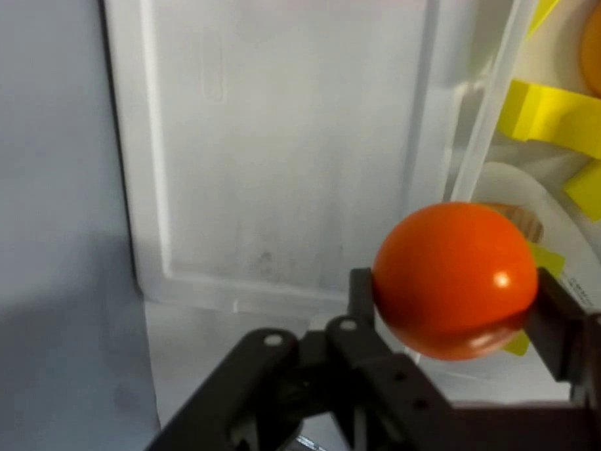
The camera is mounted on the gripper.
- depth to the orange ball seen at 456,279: 13.9 centimeters
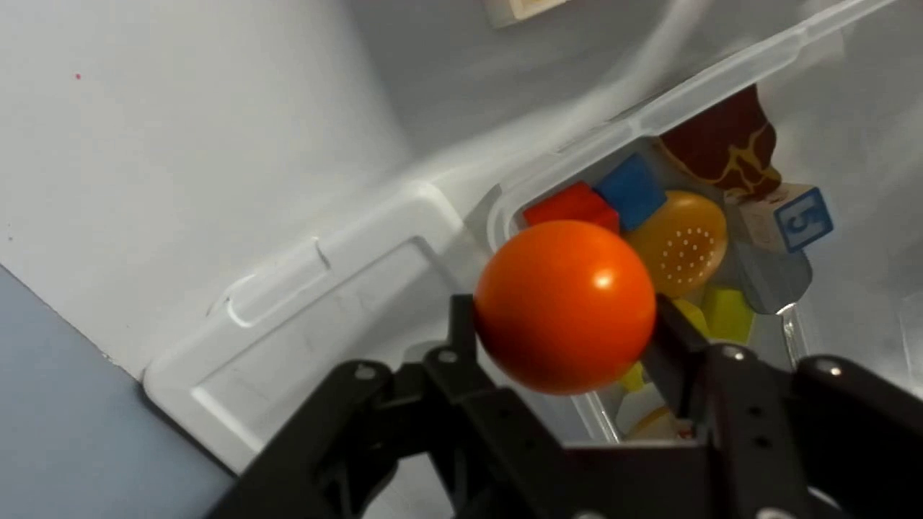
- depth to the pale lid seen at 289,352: 31.4 centimeters
